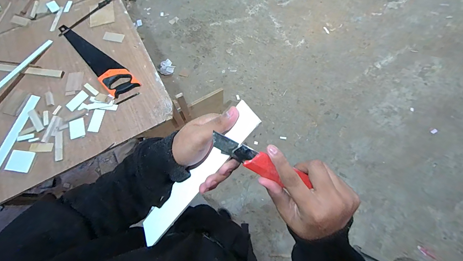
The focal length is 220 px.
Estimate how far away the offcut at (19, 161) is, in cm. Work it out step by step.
Endpoints: (4, 169), (35, 153)
Actual size ≈ 13.0 cm
Size in pixels = sqrt((35 - 4)^2 + (169 - 153)^2) = 35 px
Depth = focal length * actual size / size in pixels = 220 * 13.0 / 35 = 81.7 cm
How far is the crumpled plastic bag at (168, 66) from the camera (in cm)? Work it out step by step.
Endpoints: (159, 66), (175, 66)
Actual size ≈ 12.8 cm
Size in pixels = 175 - 159 = 16 px
Depth = focal length * actual size / size in pixels = 220 * 12.8 / 16 = 176.0 cm
